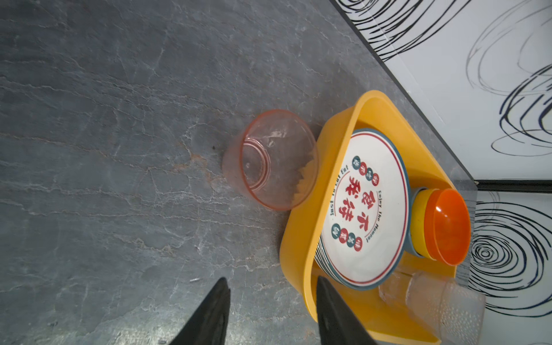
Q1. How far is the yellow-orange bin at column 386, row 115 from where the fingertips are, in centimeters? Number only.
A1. 24.9

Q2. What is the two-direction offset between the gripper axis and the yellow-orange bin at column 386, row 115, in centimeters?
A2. 15.0 to the right, then 4.0 up

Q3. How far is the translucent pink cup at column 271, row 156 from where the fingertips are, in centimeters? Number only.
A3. 15.7

